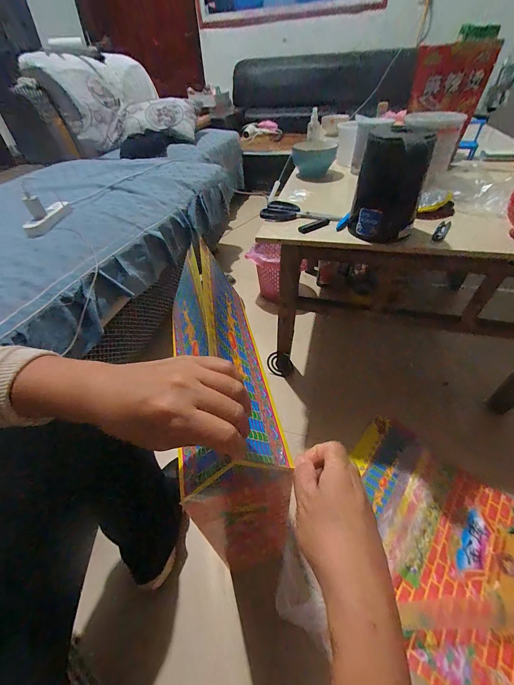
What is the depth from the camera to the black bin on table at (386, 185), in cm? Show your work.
Edges: (404, 127), (376, 243)
Actual size parallel to the image plane ~ 23.4 cm
Apparent size = sqrt((404 - 376)**2 + (243 - 127)**2) = 119 px
Focal length ~ 280 px
Depth = focal length * actual size / apparent size = 280 * 23.4 / 119 = 55.1 cm
